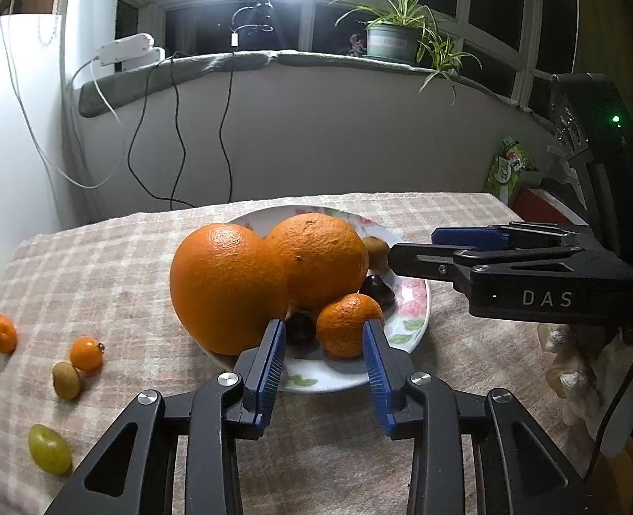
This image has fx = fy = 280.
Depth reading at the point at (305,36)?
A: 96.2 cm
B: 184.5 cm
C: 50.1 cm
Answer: A
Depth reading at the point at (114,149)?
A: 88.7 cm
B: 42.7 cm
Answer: B
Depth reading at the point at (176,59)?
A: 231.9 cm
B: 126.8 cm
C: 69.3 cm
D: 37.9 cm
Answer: D
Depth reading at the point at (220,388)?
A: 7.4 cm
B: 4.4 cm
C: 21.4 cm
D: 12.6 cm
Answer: A
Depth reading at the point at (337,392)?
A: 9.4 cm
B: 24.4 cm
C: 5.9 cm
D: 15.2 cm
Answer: D
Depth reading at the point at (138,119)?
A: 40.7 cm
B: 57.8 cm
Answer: A
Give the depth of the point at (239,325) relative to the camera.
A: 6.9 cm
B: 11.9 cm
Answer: B
